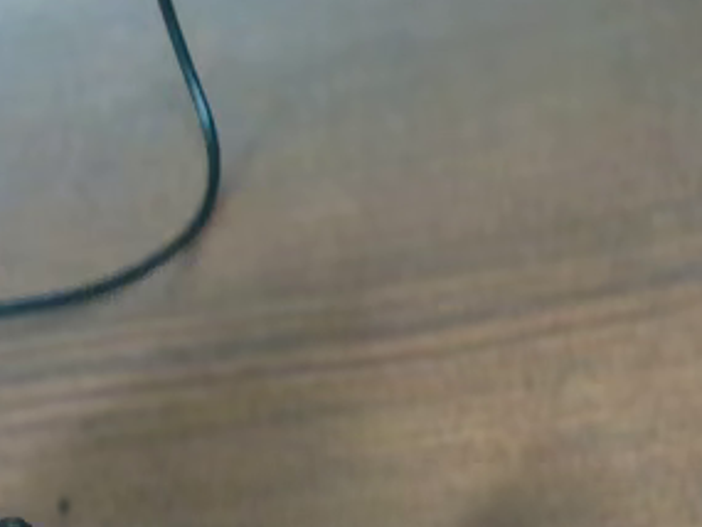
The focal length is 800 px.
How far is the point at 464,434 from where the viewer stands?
0.207 m

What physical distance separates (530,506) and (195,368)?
0.111 meters

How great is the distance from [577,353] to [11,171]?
25.3 cm

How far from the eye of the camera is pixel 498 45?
0.313 meters

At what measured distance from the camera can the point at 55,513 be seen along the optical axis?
22.8 centimetres

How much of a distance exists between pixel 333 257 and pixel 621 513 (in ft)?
0.401

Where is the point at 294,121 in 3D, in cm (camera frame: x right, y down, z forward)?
(-2.1, -5.5, 31.7)

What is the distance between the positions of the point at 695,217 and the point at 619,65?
0.081m

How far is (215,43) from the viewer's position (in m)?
0.374

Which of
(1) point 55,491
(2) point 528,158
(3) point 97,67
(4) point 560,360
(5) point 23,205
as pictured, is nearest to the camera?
(4) point 560,360

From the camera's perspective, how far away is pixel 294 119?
318 mm

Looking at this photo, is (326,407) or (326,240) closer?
(326,407)

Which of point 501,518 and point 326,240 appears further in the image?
point 326,240

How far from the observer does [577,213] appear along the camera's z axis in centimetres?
24.4

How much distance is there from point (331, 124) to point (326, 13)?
82 millimetres

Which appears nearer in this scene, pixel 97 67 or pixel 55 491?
pixel 55 491

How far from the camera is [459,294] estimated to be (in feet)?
0.778

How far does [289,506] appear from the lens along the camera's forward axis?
209 millimetres

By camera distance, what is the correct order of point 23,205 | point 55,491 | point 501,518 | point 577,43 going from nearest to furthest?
point 501,518 → point 55,491 → point 577,43 → point 23,205

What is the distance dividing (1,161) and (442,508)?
25.8 centimetres

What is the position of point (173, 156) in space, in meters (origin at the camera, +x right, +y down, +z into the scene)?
(-0.069, -0.042, 0.324)

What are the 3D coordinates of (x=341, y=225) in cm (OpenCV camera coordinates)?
(-0.3, -1.3, 27.1)

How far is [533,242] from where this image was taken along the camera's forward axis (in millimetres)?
242
